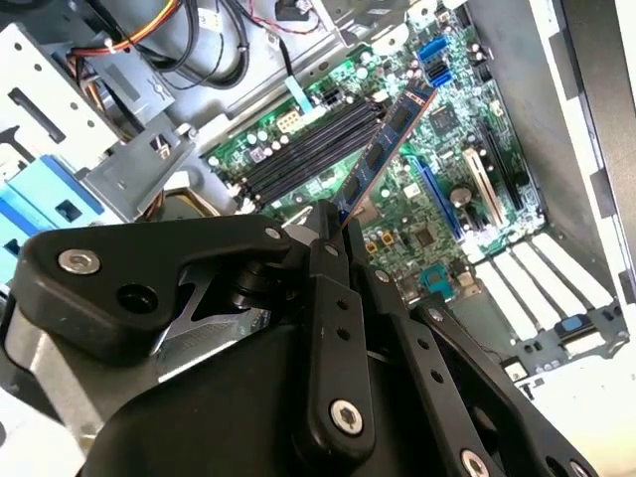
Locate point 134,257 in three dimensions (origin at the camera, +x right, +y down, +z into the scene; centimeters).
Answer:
(-3.5, 0.4, 7.6)

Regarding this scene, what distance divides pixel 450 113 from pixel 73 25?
0.293m

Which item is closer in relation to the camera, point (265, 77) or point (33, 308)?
point (33, 308)

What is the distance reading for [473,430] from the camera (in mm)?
71

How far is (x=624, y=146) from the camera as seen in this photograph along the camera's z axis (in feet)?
0.637

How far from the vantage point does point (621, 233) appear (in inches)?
8.77

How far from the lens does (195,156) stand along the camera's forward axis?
1.184ft

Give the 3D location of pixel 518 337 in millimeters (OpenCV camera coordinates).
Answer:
(169, 84, 328)

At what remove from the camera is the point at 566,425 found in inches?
23.03

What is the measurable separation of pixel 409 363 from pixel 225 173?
1.013ft

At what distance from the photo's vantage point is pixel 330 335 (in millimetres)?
78

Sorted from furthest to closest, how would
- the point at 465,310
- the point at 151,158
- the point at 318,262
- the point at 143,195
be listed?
1. the point at 465,310
2. the point at 151,158
3. the point at 143,195
4. the point at 318,262

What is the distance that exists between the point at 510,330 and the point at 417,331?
28.5 cm

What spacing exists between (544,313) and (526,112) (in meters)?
0.167

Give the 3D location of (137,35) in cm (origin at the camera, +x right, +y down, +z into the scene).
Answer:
(-11.7, -13.3, 25.5)

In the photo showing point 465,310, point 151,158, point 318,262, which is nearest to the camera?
point 318,262

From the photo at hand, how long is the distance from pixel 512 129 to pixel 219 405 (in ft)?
1.215

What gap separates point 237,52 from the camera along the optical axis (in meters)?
0.321

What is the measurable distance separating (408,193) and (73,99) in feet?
0.916

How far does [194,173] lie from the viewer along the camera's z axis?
14.61 inches

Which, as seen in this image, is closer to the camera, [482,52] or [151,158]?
[151,158]

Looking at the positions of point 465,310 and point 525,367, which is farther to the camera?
point 465,310

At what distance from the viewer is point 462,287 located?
40.2 centimetres
